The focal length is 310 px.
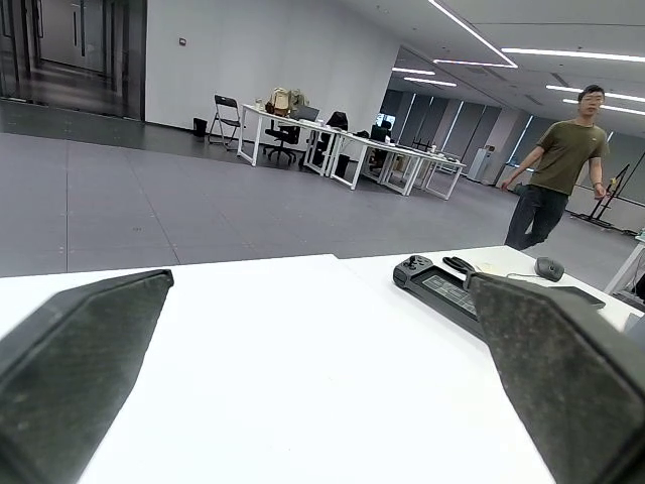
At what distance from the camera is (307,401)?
27.4 cm

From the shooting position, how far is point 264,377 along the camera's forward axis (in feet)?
0.932

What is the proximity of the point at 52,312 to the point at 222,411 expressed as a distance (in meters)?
0.217

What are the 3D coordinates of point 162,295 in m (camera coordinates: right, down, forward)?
(-0.049, 0.011, 0.095)

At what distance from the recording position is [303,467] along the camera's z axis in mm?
225

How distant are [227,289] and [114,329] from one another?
0.317 m

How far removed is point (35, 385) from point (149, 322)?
0.126 feet

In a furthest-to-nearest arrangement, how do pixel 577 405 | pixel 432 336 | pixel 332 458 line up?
pixel 432 336, pixel 332 458, pixel 577 405

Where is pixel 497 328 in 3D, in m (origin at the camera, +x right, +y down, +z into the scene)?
(0.048, 0.019, 0.083)

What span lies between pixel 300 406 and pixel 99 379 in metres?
0.228

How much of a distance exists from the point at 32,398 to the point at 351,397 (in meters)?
0.277

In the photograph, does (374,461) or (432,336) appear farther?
(432,336)

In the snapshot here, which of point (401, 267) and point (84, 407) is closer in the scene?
point (84, 407)

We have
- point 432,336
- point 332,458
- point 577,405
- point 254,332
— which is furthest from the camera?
point 432,336

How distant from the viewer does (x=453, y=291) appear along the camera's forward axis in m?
0.476

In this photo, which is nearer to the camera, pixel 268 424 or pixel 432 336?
pixel 268 424

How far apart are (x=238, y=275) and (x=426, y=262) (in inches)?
12.41

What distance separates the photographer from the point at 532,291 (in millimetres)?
71

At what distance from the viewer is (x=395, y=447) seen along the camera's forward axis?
0.259 m

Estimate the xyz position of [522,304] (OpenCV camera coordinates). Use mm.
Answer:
(48, 11, 73)

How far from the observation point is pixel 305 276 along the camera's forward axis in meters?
0.460

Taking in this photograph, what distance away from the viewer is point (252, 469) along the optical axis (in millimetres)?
214

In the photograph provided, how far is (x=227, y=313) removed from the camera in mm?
345
